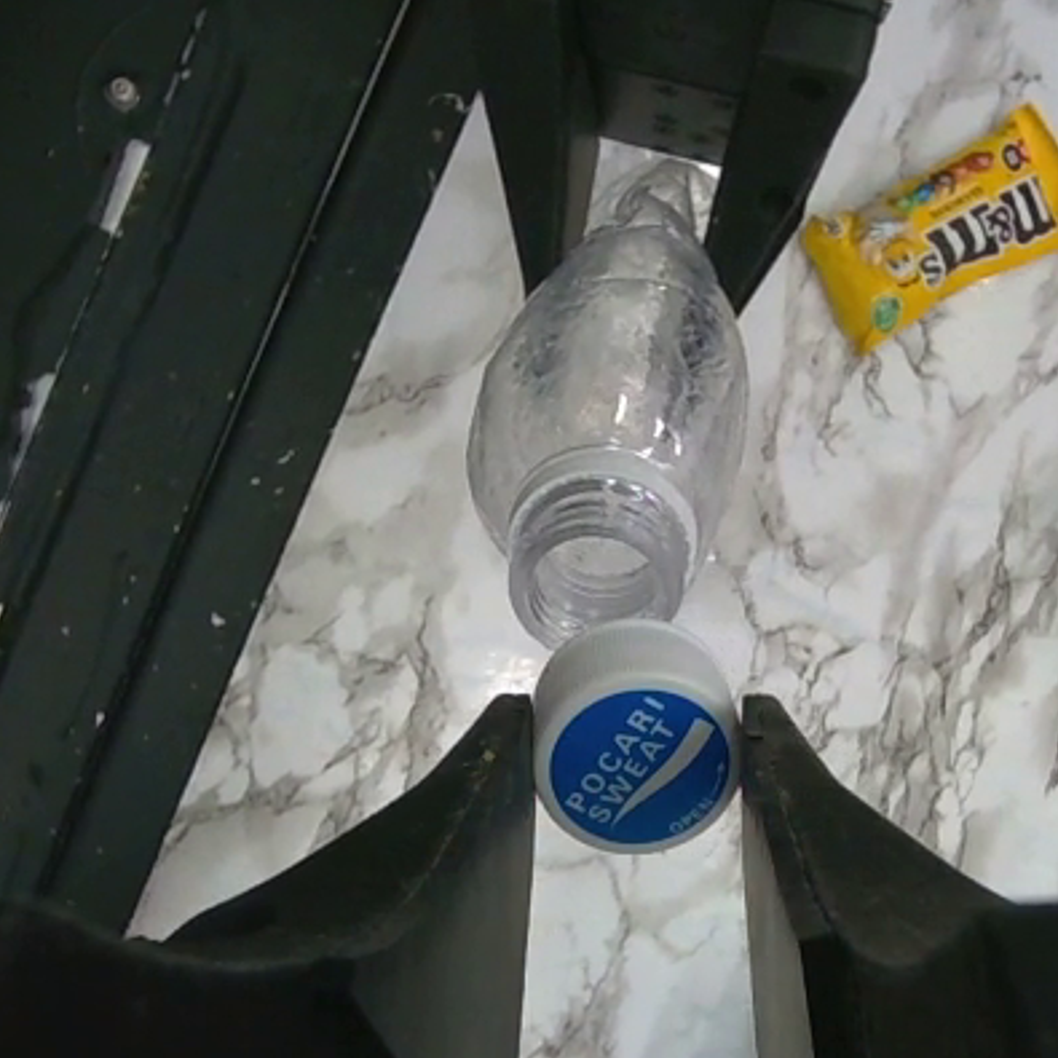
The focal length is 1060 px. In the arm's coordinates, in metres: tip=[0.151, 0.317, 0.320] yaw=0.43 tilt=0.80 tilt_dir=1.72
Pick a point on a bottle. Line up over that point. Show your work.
Bottle: pixel (614, 387)
Spot straight below the gripper: (641, 720)
Offset right in the image ≈ 0.007 m (measured in the arm's xy plane; from this camera angle, the point appears left of the landing spot)
Offset up in the image ≈ 0.049 m
Image right, in the arm's axes = (cos(yaw), sin(yaw)) = (cos(0.43), sin(0.43)) = (0.909, 0.417)
Image up, in the arm's axes = (-sin(yaw), cos(yaw)) = (-0.417, 0.909)
Move = offset right × image right + offset up × image up = 0.007 × (0.909, 0.417) + 0.049 × (-0.417, 0.909) = (-0.014, 0.047) m
New position = tip + move = (0.151, 0.317) + (-0.014, 0.047) = (0.137, 0.364) m
Length of the move = √((-0.014)² + 0.047²) = 0.049 m
Lined up before the move (within 0.02 m)? 0.049 ≥ 0.02, so no
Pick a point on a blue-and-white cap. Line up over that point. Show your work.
Blue-and-white cap: pixel (633, 697)
Spot straight below the gripper: (641, 720)
Offset right in the image ≈ -0.001 m
Offset up in the image ≈ 0.004 m
Image right, in the arm's axes = (cos(yaw), sin(yaw)) = (cos(0.43), sin(0.43)) = (0.909, 0.417)
Image up, in the arm's axes = (-sin(yaw), cos(yaw)) = (-0.417, 0.909)
Move = offset right × image right + offset up × image up = -0.001 × (0.909, 0.417) + 0.004 × (-0.417, 0.909) = (-0.003, 0.003) m
New position = tip + move = (0.151, 0.317) + (-0.003, 0.003) = (0.148, 0.320) m
Length of the move = √((-0.003)² + 0.003²) = 0.004 m
Lined up before the move (within 0.02 m)? 0.004 < 0.02, so yes
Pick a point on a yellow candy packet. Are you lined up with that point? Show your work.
Yellow candy packet: pixel (1003, 202)
Spot straight below the gripper: (641, 720)
Offset right in the image ≈ 0.231 m
Offset up in the image ≈ 0.149 m
Image right, in the arm's axes = (cos(yaw), sin(yaw)) = (cos(0.43), sin(0.43)) = (0.909, 0.417)
Image up, in the arm's axes = (-sin(yaw), cos(yaw)) = (-0.417, 0.909)
Move = offset right × image right + offset up × image up = 0.231 × (0.909, 0.417) + 0.149 × (-0.417, 0.909) = (0.148, 0.232) m
New position = tip + move = (0.151, 0.317) + (0.148, 0.232) = (0.299, 0.549) m
Length of the move = √(0.148² + 0.232²) = 0.275 m
Lined up (within 0.02 m)? 0.275 ≥ 0.02, so no
